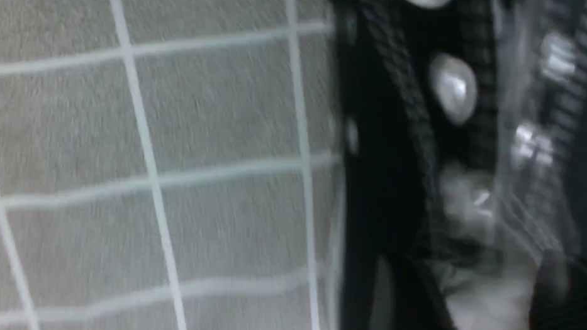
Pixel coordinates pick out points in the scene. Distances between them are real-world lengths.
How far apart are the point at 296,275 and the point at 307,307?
14mm

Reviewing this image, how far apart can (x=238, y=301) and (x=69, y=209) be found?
0.063m

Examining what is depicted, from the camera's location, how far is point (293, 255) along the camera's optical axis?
188 millimetres

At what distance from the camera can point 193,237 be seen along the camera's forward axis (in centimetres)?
17.9

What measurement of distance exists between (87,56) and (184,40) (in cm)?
2.7

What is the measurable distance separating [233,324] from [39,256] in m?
0.067

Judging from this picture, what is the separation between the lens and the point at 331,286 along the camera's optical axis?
0.640ft

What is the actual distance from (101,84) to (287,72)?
53 mm

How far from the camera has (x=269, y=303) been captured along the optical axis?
19.3 centimetres

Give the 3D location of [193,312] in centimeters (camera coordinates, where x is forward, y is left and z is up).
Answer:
(18.9, 3.3, -4.9)

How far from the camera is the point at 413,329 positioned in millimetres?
91

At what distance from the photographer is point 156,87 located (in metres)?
0.160

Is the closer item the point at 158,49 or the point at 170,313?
the point at 158,49

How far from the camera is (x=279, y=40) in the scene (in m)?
0.161

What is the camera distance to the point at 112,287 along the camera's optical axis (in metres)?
0.180

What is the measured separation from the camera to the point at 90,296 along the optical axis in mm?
180

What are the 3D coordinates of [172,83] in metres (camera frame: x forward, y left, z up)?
(0.160, 0.035, 0.023)

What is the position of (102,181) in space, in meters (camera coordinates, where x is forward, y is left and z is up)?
(0.167, 0.057, -0.005)

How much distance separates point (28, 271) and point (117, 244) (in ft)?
0.095

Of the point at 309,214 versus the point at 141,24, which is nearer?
the point at 141,24

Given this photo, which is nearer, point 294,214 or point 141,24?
point 141,24
